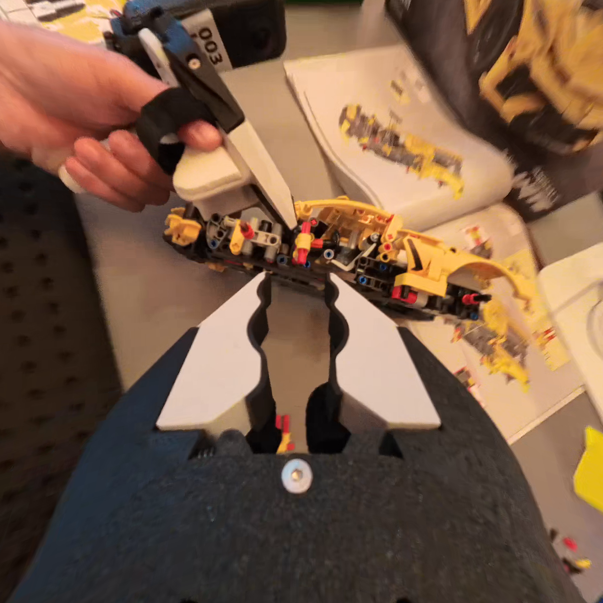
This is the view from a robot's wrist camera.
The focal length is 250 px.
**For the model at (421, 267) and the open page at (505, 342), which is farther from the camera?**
The open page

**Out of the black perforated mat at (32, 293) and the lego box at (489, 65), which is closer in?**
The black perforated mat

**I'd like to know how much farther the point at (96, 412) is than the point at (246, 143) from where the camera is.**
5.1 cm

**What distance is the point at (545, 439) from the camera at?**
29.3 cm

